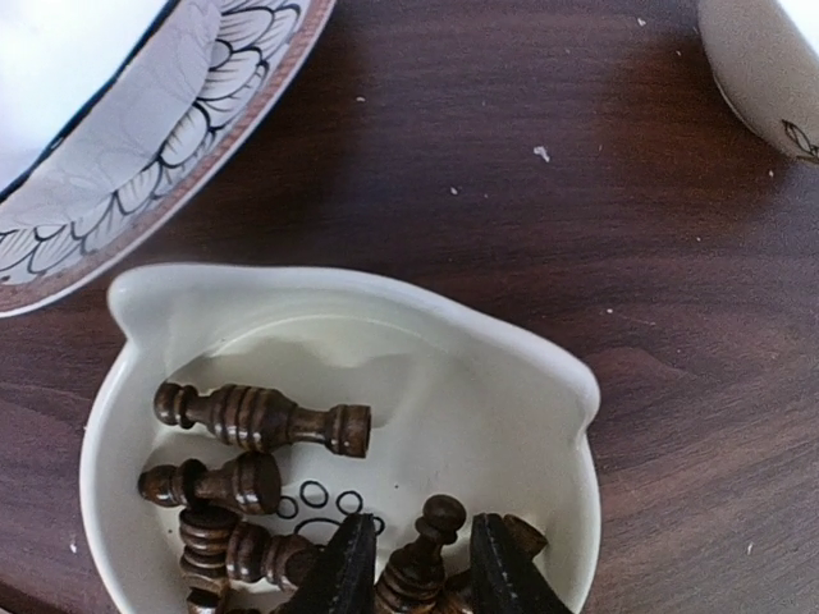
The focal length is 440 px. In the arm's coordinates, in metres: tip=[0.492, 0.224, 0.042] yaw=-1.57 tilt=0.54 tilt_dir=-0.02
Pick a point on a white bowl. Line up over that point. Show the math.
White bowl: pixel (484, 408)
Going straight down, the gripper lands at: (422, 531)
Gap right in the picture ≈ 0.017 m
Gap up in the picture ≈ 0.029 m
Picture right, in the arm's axes = (cos(yaw), sin(yaw)) = (cos(-1.57), sin(-1.57)) = (0.001, -1.000)
Picture up, in the arm's axes = (-sin(yaw), cos(yaw)) = (1.000, 0.001)
Move = gap right × picture right + gap up × picture up = 0.017 × (0.001, -1.000) + 0.029 × (1.000, 0.001) = (0.029, -0.017) m
Target = tip + move = (0.492, 0.224) + (0.029, -0.017) = (0.521, 0.207) m
Length of the move = √(0.029² + (-0.017)²) = 0.034 m
Lined up before the move (within 0.02 m)? 0.034 ≥ 0.02, so no
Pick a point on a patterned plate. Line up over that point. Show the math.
Patterned plate: pixel (265, 41)
Going straight down, the gripper lands at: (422, 531)
Gap right in the picture ≈ -0.046 m
Gap up in the picture ≈ 0.139 m
Picture right, in the arm's axes = (cos(yaw), sin(yaw)) = (cos(-1.57), sin(-1.57)) = (0.001, -1.000)
Picture up, in the arm's axes = (-sin(yaw), cos(yaw)) = (1.000, 0.001)
Move = gap right × picture right + gap up × picture up = -0.046 × (0.001, -1.000) + 0.139 × (1.000, 0.001) = (0.139, 0.046) m
Target = tip + move = (0.492, 0.224) + (0.139, 0.046) = (0.631, 0.270) m
Length of the move = √(0.139² + 0.046²) = 0.146 m
Lined up before the move (within 0.02 m)? 0.146 ≥ 0.02, so no
